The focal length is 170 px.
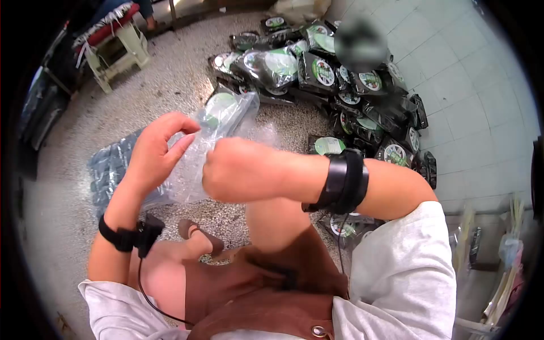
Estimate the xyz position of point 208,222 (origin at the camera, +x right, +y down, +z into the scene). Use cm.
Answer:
(-32.0, 19.1, 71.9)

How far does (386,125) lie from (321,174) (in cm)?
72.1

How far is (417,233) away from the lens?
151 mm

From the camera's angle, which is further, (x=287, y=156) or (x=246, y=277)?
(x=246, y=277)

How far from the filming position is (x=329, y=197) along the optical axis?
0.20 meters

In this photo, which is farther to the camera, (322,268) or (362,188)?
(322,268)

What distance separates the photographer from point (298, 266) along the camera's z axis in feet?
1.12

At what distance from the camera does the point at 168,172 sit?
0.610 ft

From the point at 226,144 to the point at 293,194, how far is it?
3.77 inches

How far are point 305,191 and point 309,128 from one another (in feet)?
2.58

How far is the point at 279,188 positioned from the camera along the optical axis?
19.2 cm

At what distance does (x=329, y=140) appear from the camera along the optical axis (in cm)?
81.1

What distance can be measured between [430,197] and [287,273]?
0.30 m

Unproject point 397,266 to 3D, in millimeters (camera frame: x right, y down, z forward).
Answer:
(136, 99, 147)

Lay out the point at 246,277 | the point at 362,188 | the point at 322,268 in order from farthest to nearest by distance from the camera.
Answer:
the point at 322,268
the point at 246,277
the point at 362,188

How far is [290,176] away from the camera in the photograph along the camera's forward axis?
0.19 metres

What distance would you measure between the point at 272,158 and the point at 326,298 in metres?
0.23

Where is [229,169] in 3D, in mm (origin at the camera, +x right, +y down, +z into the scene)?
(-55, -12, 183)

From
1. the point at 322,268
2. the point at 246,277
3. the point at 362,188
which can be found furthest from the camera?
the point at 322,268

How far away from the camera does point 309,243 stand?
35.5 centimetres

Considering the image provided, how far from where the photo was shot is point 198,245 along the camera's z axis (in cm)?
52.5

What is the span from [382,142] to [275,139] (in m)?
0.57
